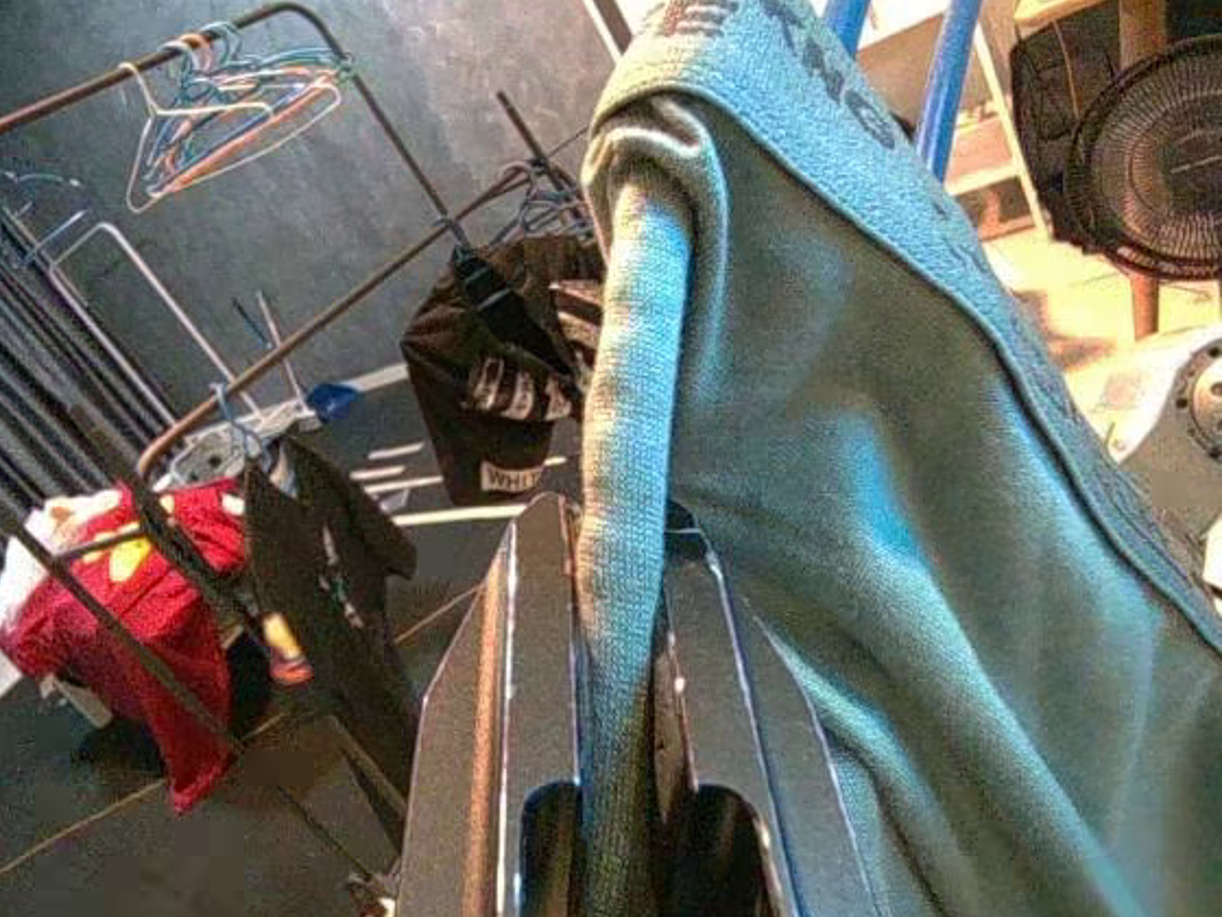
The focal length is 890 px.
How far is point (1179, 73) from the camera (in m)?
0.938
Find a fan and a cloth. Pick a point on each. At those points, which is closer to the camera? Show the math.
Fan: pixel (1146, 145), depth ~ 97.6 cm
Cloth: pixel (821, 370), depth ~ 11.2 cm
Depths: 11.2 < 97.6
Answer: cloth
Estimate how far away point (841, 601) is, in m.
0.109
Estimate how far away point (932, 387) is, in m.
0.115
